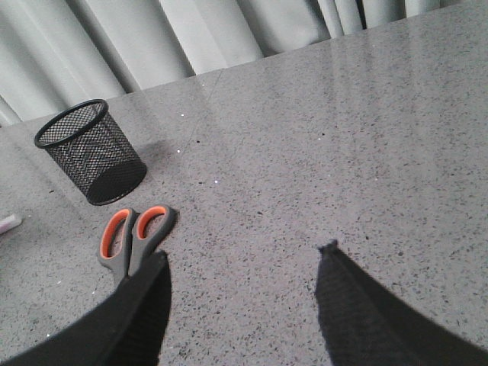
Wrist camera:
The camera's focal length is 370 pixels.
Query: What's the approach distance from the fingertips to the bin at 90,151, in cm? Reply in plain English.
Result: In the gripper's forward direction, the gap from the tips to the bin at 90,151 measures 30.5 cm.
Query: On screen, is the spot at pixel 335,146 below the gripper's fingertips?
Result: No.
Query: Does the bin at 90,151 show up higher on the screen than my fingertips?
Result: Yes.
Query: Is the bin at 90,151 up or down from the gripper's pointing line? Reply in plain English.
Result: In the end effector's frame, pointing straight at the bin at 90,151 requires the gripper to move down.
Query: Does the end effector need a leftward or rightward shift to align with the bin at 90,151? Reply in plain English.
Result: Aligning the TCP with the bin at 90,151 requires a shift to the left.
